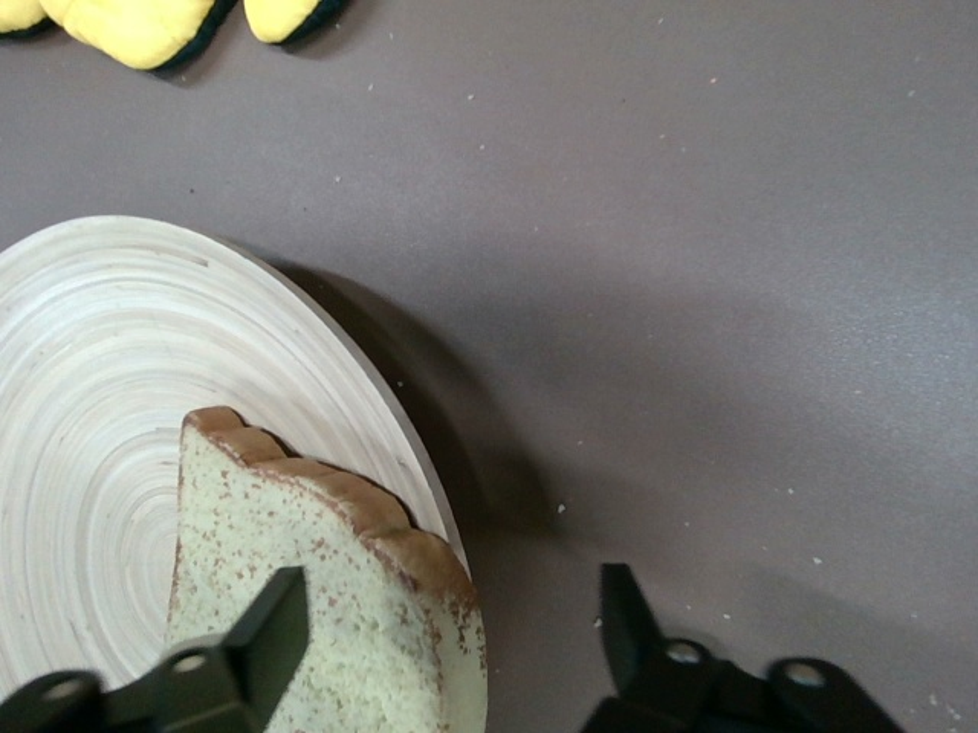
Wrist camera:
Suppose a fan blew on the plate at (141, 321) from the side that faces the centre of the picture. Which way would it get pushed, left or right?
left
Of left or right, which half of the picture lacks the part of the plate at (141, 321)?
right
